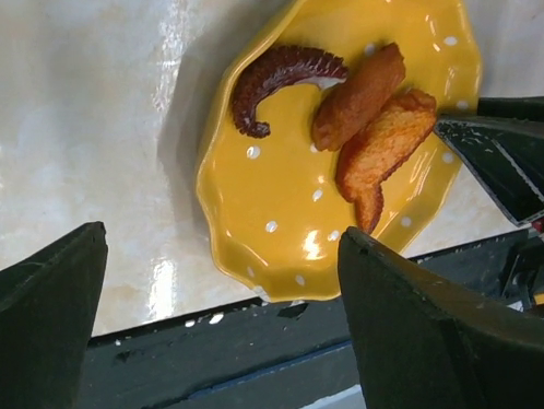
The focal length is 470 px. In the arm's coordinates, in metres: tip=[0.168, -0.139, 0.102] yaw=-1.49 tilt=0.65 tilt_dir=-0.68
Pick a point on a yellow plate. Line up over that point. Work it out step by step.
Yellow plate: at (279, 214)
Spot straight below the gripper: (127, 148)
Gap right in the picture ≈ 0.085 m
Gap up in the picture ≈ -0.053 m
Picture right, in the arm's axes = (cos(yaw), sin(yaw)) = (cos(-1.49), sin(-1.49)) = (0.081, -0.997)
Picture up, in the arm's axes = (-sin(yaw), cos(yaw)) = (0.997, 0.081)
Move = gap right × picture right + gap up × picture up = 0.085 × (0.081, -0.997) + (-0.053) × (0.997, 0.081) = (-0.046, -0.089) m
New position = tip + move = (0.168, -0.139) + (-0.046, -0.089) = (0.122, -0.228) m
Length of the move = √((-0.046)² + (-0.089)²) = 0.100 m
Already lined up (within 0.02 m)? 0.100 ≥ 0.02, so no
